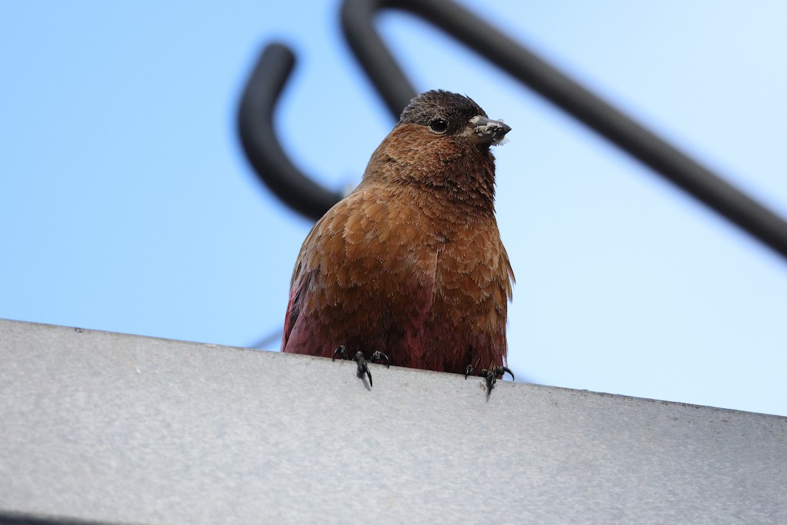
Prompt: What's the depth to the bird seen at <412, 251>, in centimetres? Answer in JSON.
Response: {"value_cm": 40.1}

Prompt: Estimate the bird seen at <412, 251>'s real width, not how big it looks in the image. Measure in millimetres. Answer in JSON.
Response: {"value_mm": 68}

